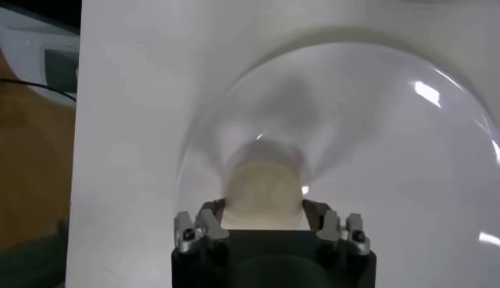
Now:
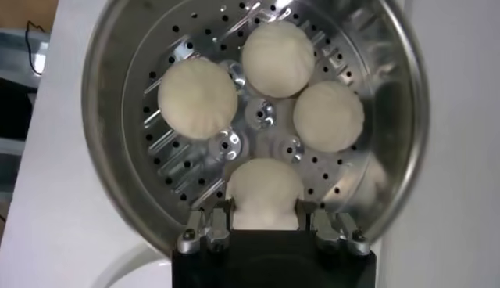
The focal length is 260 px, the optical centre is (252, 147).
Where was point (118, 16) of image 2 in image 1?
out of view
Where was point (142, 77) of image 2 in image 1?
out of view
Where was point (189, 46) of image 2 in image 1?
out of view
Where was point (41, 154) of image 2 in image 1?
out of view
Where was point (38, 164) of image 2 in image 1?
out of view
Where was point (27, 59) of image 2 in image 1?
out of view
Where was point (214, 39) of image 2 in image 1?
out of view
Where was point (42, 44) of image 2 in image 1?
out of view
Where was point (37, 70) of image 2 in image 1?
out of view
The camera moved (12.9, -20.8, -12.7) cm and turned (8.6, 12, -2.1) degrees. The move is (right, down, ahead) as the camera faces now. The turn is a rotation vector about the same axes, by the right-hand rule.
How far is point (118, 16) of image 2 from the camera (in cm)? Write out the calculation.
In image 1: out of view, so can't triangulate
Estimated depth ≈ 19.2 cm
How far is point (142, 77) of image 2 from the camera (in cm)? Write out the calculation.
In image 1: out of view, so can't triangulate
Estimated depth ≈ 25.2 cm
